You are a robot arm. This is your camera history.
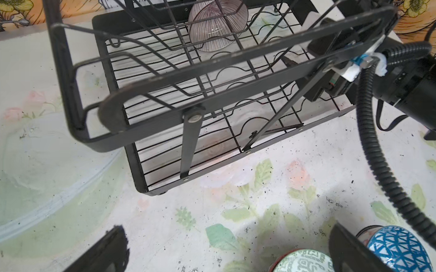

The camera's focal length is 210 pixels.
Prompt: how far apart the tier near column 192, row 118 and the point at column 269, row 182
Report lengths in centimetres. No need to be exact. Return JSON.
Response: {"value_cm": 27}

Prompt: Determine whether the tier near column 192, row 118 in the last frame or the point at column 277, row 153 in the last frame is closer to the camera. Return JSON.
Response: {"value": "tier near column 192, row 118 in the last frame"}

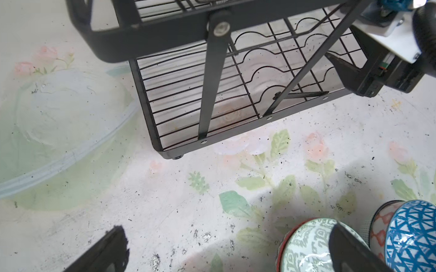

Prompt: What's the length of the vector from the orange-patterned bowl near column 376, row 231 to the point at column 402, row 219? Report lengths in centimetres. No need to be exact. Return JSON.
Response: {"value_cm": 8}

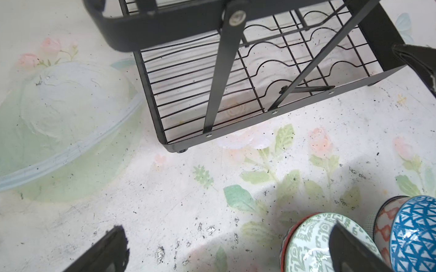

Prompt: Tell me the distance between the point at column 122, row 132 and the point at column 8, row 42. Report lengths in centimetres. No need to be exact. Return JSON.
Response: {"value_cm": 22}

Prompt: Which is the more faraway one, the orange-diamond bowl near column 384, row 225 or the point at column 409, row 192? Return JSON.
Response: {"value": "point at column 409, row 192"}

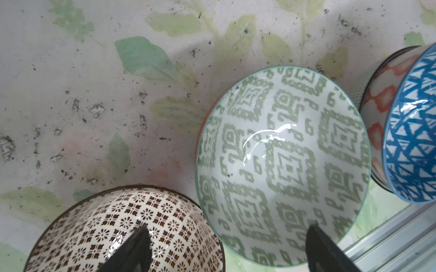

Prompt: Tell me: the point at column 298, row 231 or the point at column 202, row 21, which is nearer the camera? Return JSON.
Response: {"value": "point at column 298, row 231"}

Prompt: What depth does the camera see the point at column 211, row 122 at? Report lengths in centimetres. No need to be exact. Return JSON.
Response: {"value_cm": 13}

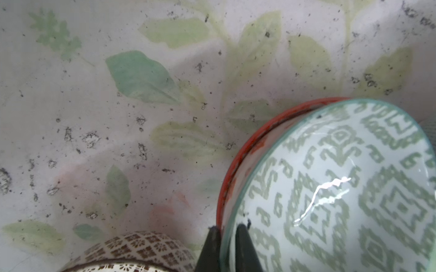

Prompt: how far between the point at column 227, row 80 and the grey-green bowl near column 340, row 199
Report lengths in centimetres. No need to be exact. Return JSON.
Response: {"value_cm": 10}

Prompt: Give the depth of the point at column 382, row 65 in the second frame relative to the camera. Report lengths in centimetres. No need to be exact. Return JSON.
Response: {"value_cm": 19}

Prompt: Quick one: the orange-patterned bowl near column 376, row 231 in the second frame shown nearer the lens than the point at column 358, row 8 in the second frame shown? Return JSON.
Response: {"value": false}

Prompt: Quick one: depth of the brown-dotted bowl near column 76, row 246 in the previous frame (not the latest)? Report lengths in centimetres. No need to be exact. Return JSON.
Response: {"value_cm": 16}

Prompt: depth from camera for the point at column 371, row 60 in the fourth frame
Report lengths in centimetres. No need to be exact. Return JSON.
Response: {"value_cm": 21}

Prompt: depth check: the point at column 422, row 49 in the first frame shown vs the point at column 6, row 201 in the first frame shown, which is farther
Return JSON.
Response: {"value": "point at column 6, row 201 in the first frame shown"}

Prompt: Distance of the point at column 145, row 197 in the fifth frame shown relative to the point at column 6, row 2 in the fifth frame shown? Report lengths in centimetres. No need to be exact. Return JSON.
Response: {"value_cm": 15}

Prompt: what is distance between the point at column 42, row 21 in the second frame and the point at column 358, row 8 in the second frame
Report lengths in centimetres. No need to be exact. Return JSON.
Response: {"value_cm": 45}

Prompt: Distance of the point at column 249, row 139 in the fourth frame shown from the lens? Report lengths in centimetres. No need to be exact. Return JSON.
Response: {"value_cm": 17}

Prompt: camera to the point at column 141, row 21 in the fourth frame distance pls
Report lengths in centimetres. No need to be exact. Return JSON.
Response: {"value_cm": 17}

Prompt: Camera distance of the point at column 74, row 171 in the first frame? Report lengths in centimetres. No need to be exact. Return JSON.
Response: {"value_cm": 33}

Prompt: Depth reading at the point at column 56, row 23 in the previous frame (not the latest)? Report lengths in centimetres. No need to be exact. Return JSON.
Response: {"value_cm": 16}

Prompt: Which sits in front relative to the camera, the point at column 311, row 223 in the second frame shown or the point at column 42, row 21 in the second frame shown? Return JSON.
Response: {"value": "point at column 311, row 223 in the second frame shown"}

